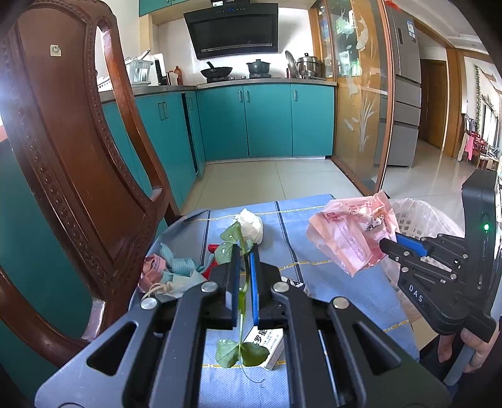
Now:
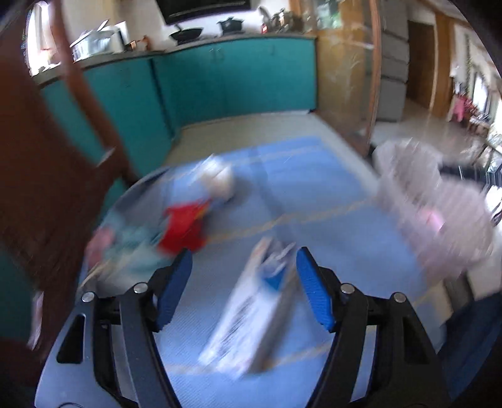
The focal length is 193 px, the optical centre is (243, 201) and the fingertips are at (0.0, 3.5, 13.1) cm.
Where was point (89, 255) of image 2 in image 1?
[144, 276]
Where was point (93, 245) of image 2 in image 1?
[146, 270]
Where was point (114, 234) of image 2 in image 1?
[166, 262]
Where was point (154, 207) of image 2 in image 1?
[195, 243]
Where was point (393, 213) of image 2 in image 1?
[391, 269]
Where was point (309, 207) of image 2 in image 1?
[322, 256]
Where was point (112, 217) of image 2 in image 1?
[161, 248]
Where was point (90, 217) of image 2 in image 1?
[145, 246]
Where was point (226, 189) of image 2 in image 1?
[258, 236]
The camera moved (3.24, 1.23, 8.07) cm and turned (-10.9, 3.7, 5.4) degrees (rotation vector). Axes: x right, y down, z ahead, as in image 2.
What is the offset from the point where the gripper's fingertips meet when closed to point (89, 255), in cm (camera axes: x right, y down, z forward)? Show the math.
Same point in image 1: (144, 276)
Lens distortion: too large to triangulate
Depth ~ 16.8 cm
Right of the camera ~ -18.3 cm
Down from the camera ~ 6.4 cm
From the fingertips = (right, down, depth) - fingertips = (-18.3, 6.4, 16.8) - (0.0, 3.5, 13.1) = (-18.3, 2.9, 3.7) cm
If I closed now, would that point be between the fingertips? no
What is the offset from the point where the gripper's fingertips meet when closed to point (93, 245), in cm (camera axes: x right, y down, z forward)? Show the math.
Same point in image 1: (146, 270)
Lens distortion: too large to triangulate
Depth ~ 17.4 cm
Right of the camera ~ -18.0 cm
Down from the camera ~ 5.3 cm
From the fingertips = (right, down, depth) - fingertips = (-18.0, 5.3, 17.4) - (0.0, 3.5, 13.1) = (-18.0, 1.8, 4.3) cm
If I closed now, would that point be between the fingertips? no
